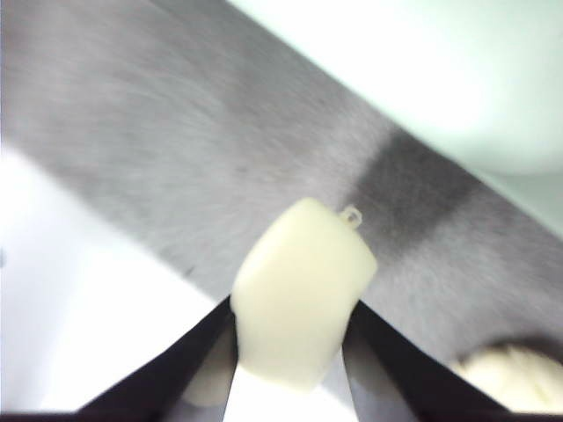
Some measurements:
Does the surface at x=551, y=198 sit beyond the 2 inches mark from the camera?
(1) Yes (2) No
(1) Yes
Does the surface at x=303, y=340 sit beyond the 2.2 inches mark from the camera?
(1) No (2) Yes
(2) Yes
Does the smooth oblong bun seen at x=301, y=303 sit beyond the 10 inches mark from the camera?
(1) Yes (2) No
(2) No
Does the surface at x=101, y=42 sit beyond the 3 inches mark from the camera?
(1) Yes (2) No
(1) Yes
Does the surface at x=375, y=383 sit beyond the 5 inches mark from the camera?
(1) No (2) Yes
(1) No
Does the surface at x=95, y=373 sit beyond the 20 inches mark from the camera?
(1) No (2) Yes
(1) No
